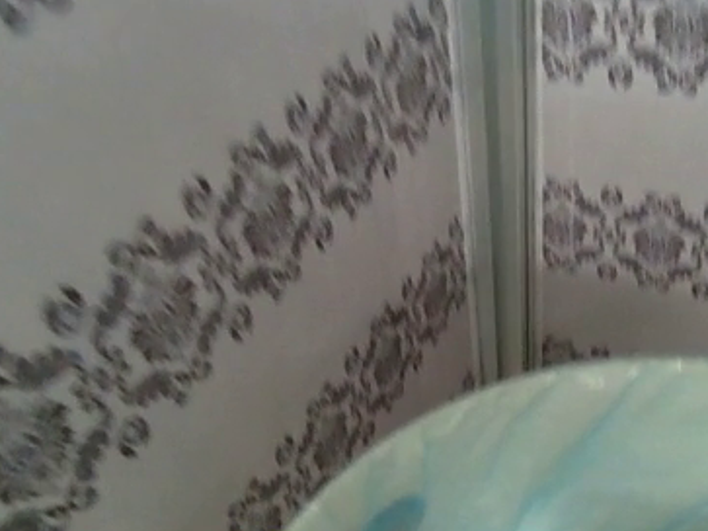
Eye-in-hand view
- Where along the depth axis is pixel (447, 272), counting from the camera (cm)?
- Approximately 46.2 centimetres
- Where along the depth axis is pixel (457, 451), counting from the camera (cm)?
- Approximately 26.1 centimetres
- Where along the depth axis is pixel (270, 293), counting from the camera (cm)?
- Approximately 30.8 centimetres
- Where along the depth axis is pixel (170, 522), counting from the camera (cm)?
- Approximately 28.3 centimetres
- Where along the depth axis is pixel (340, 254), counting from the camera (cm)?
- Approximately 34.9 centimetres
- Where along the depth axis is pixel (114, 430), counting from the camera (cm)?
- Approximately 24.9 centimetres
